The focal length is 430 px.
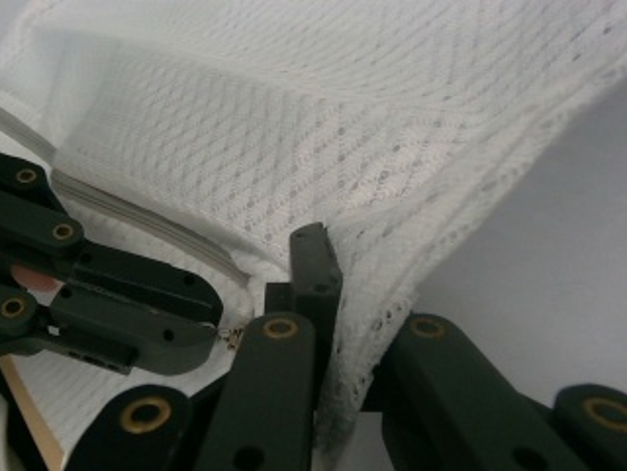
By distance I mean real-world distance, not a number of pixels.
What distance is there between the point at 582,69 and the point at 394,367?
7.7cm

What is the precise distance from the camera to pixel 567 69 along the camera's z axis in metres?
0.097

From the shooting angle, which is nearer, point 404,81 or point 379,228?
point 379,228

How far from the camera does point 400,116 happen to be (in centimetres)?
11.8

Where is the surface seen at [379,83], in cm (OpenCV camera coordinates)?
(2.0, -4.7, 13.2)

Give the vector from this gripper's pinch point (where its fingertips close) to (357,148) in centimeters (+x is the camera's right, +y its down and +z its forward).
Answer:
(1.0, -3.1, 1.0)

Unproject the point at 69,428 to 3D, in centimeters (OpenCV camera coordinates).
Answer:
(-9.6, 7.6, 16.2)

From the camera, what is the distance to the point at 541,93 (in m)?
0.097

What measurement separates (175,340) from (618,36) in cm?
12.5

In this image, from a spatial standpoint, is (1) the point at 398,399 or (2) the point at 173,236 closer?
(1) the point at 398,399

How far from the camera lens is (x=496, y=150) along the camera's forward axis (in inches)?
3.72

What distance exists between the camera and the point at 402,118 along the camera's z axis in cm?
11.8

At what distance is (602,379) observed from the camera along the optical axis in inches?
3.99

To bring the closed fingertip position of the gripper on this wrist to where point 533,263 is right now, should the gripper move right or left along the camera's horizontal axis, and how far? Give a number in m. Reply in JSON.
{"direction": "right", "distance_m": 0.054}

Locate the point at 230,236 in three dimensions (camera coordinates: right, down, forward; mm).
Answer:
(-29, 0, 145)

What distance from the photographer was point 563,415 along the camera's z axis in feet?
0.175

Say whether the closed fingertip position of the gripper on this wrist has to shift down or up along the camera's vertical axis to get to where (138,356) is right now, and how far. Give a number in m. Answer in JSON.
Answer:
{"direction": "down", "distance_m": 0.026}

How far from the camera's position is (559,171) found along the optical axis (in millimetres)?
117

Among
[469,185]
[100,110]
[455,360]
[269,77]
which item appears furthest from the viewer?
[100,110]

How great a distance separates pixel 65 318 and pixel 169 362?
0.028m

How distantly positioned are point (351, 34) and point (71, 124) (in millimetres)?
157

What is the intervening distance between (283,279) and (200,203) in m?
0.052

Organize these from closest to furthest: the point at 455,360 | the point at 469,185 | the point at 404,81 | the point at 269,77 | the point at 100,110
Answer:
the point at 455,360, the point at 469,185, the point at 404,81, the point at 269,77, the point at 100,110

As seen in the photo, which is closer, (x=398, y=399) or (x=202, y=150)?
(x=398, y=399)

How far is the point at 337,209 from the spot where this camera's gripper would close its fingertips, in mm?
17

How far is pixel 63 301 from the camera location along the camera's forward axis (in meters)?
0.104

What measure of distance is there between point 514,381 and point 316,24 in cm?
14.7
